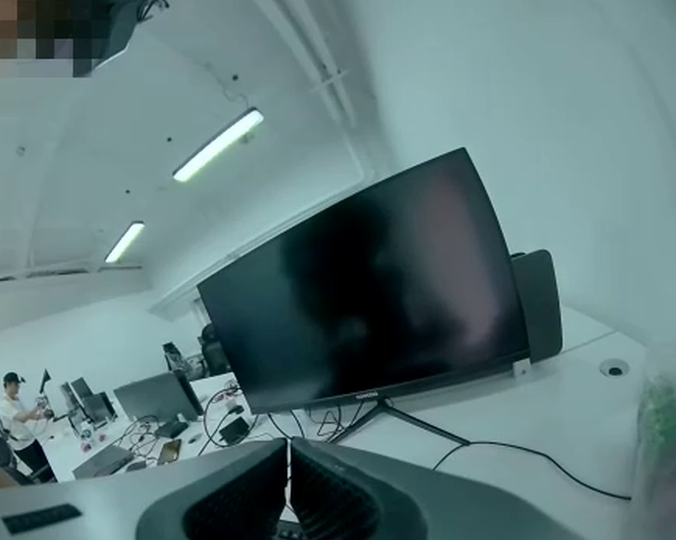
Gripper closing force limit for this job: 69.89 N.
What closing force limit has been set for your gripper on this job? The gripper closing force limit is 69.89 N.
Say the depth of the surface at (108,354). The estimated depth of the surface at (108,354) from the camera is 8.5 feet.
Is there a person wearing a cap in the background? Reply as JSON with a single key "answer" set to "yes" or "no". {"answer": "yes"}
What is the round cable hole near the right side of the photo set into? It is set into the white desk top.
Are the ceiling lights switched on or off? The ceiling lights are switched on.
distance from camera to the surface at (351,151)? The estimated depth of the surface at (351,151) from the camera is 9.5 feet.
